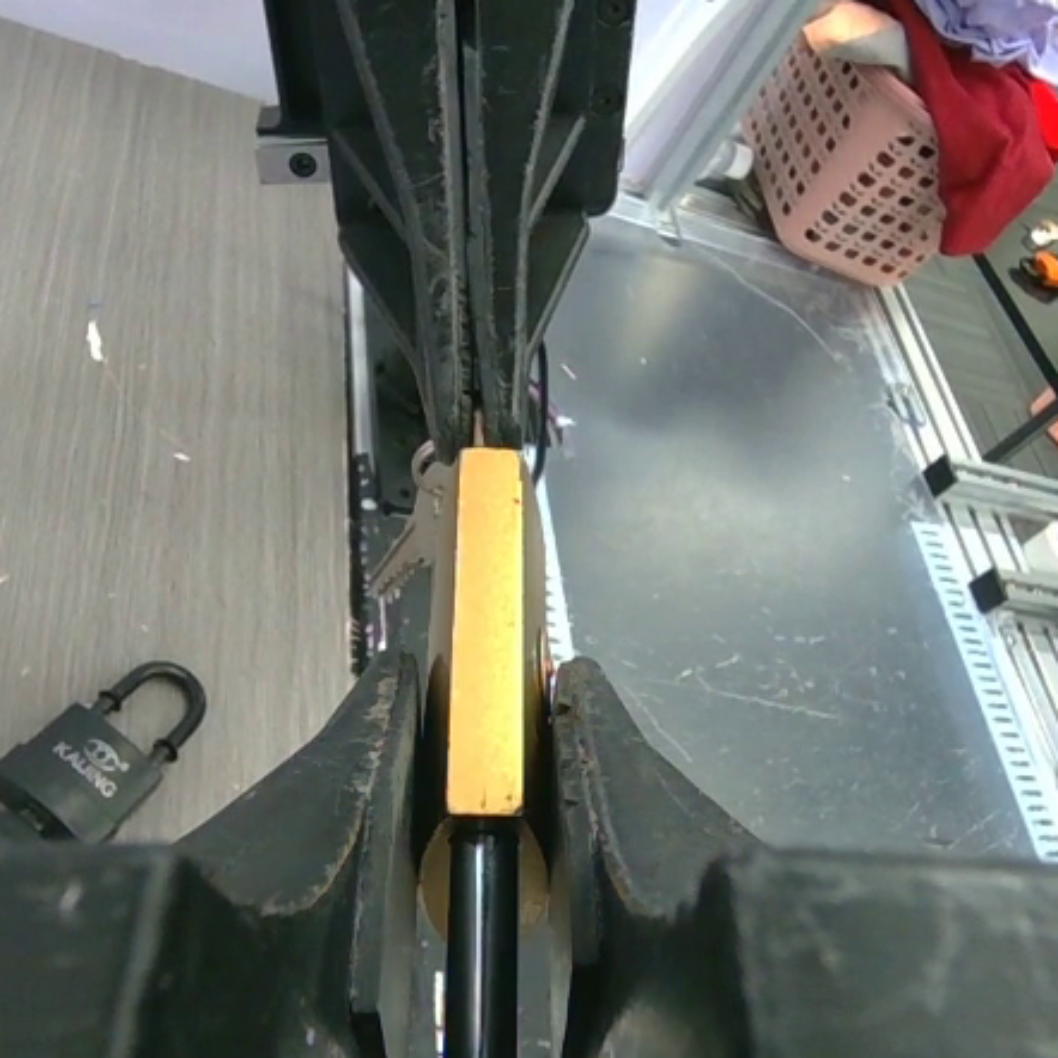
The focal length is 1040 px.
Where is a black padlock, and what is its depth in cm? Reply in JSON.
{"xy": [70, 781], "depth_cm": 43.4}
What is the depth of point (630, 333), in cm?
81.2
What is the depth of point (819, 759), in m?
0.653
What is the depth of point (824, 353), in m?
0.917
